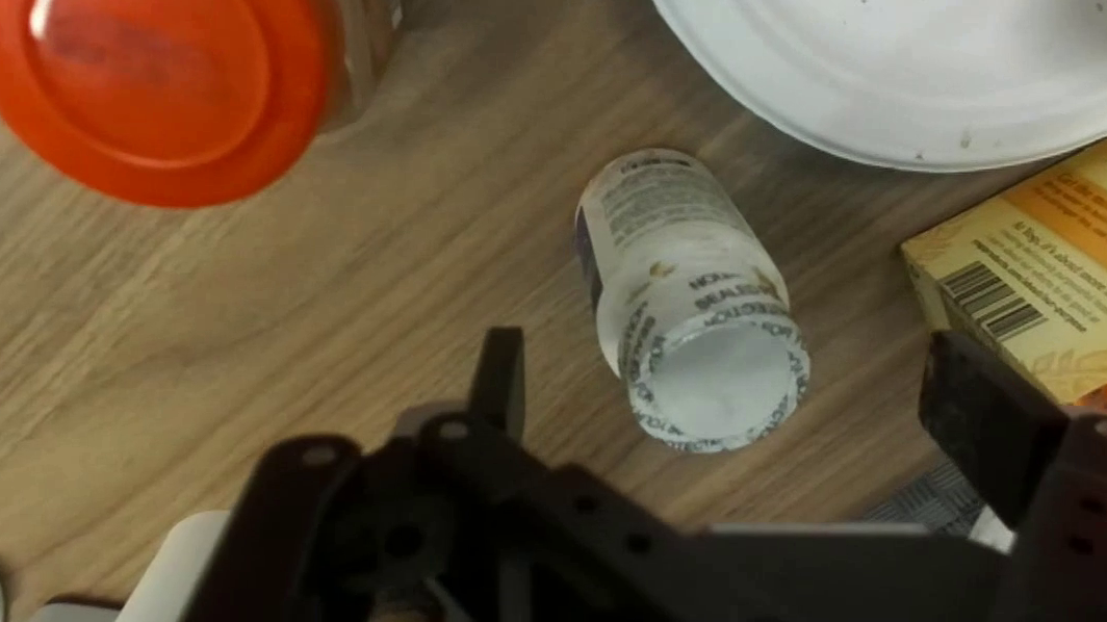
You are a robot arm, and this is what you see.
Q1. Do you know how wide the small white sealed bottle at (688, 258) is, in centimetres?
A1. 4.4 cm.

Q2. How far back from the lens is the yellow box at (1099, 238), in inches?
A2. 8.2 in.

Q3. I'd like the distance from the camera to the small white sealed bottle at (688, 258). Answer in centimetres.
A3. 16.7 cm.

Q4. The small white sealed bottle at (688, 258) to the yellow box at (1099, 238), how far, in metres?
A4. 0.125 m.

